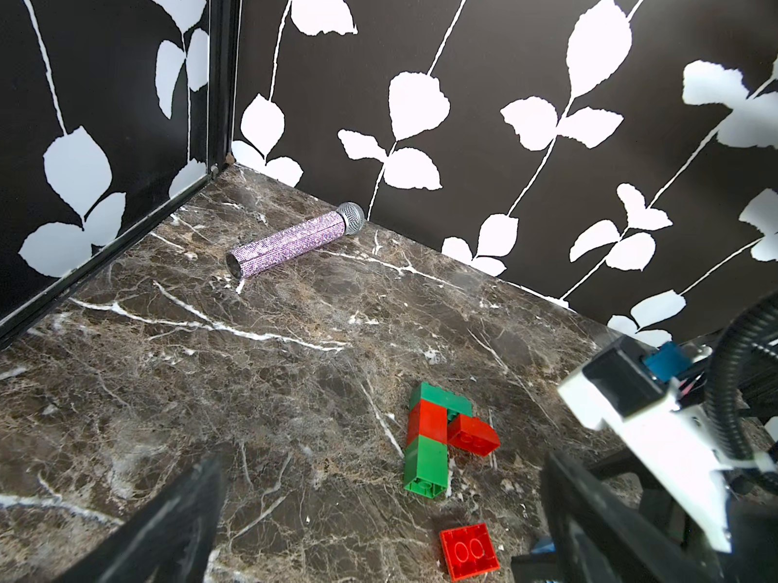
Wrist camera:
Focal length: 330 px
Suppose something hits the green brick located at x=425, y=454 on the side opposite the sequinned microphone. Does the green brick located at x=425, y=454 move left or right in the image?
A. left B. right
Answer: A. left
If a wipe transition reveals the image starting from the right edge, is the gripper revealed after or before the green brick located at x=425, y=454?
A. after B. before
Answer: A. after
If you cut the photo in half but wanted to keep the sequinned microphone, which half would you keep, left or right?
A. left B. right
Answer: A. left
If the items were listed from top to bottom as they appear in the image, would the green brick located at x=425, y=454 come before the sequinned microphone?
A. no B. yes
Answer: A. no
